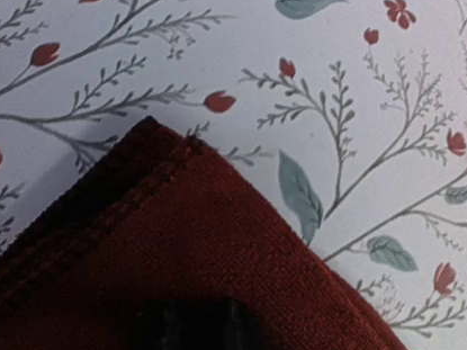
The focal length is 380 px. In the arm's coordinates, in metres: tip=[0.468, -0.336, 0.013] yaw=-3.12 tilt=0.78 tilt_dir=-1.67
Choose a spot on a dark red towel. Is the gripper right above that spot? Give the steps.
Dark red towel: at (163, 223)
Spot straight below the gripper: (203, 316)
Gap right in the image ≈ -0.010 m
Gap up in the image ≈ 0.025 m
Image right, in the arm's axes = (cos(yaw), sin(yaw)) = (cos(-3.12), sin(-3.12)) = (-1.000, -0.022)
Image up, in the arm's axes = (-sin(yaw), cos(yaw)) = (0.022, -1.000)
Move = gap right × image right + gap up × image up = -0.010 × (-1.000, -0.022) + 0.025 × (0.022, -1.000) = (0.011, -0.025) m
New position = tip + move = (0.468, -0.336) + (0.011, -0.025) = (0.479, -0.361) m
Length of the move = √(0.011² + (-0.025)²) = 0.027 m
Lined up (within 0.02 m)? 0.027 ≥ 0.02, so no
